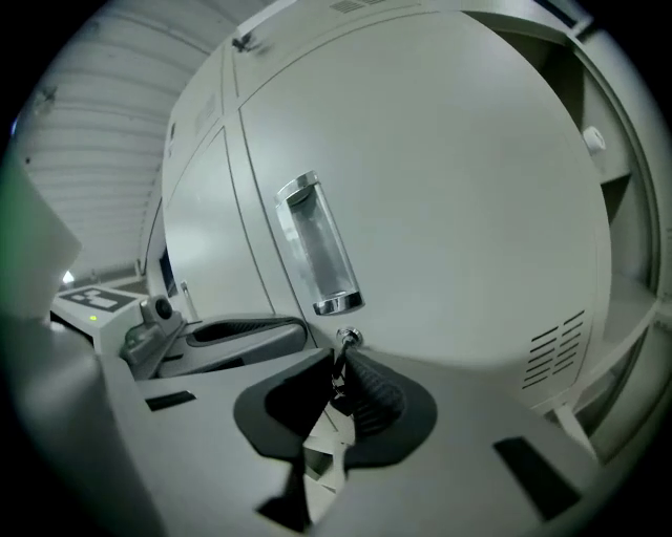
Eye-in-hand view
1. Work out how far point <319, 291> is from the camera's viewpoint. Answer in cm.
12.1 cm.
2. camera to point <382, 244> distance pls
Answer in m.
0.099 m.
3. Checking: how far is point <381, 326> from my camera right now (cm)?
10.9 cm.
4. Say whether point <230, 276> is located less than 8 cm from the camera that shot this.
No.
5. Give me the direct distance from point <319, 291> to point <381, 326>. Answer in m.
0.053 m.
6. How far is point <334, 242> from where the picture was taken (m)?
0.110 m.
